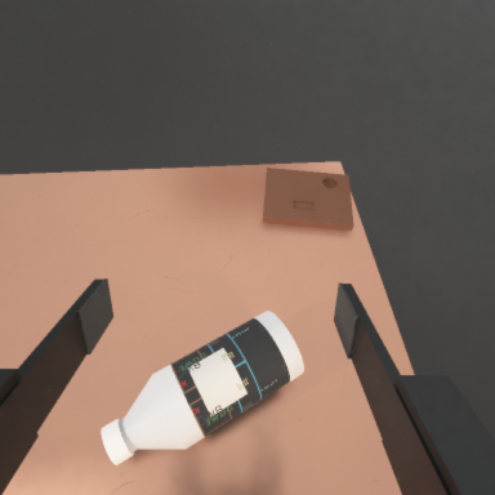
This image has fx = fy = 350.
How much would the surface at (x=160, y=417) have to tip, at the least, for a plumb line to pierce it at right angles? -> ~32°
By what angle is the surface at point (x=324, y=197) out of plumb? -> ~90°
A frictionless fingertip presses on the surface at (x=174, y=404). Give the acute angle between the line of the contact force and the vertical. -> ~9°
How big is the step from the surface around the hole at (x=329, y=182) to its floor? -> ~0.007 metres
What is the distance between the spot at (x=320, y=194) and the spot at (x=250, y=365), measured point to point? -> ~0.259 metres
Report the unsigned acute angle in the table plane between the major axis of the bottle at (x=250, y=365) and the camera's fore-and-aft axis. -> ~56°
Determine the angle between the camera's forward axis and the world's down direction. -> ~33°
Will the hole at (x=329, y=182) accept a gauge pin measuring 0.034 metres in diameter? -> no
